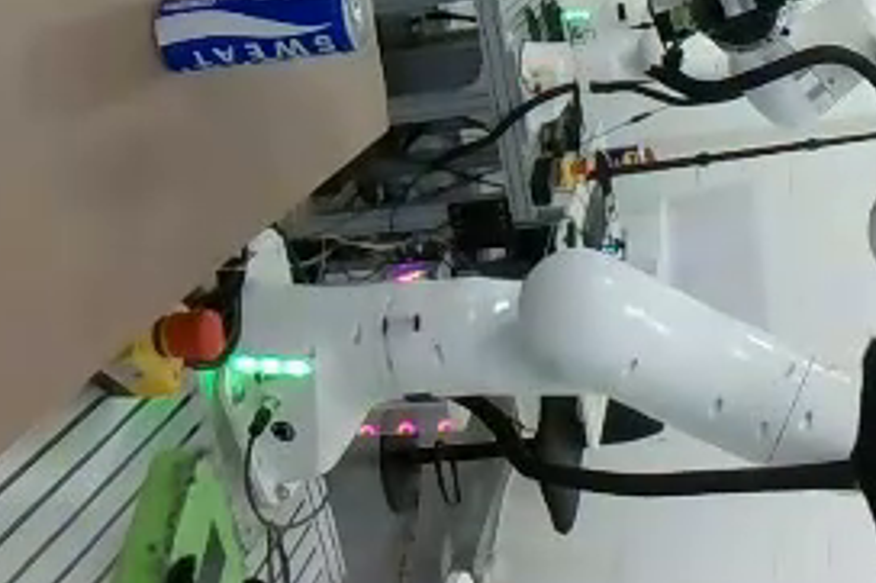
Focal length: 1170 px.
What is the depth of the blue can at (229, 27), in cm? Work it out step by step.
Physical size ~ 13.4 cm
Edge pixels: (155, 38), (363, 8)
Size in the image = sqrt((363 - 155)**2 + (38 - 8)**2) = 210 px
Distance = focal length * physical size / size in the image = 1170 * 13.4 / 210 = 74.7 cm
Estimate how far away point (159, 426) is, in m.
0.924
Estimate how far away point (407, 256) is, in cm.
303.5
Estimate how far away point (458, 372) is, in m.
1.009
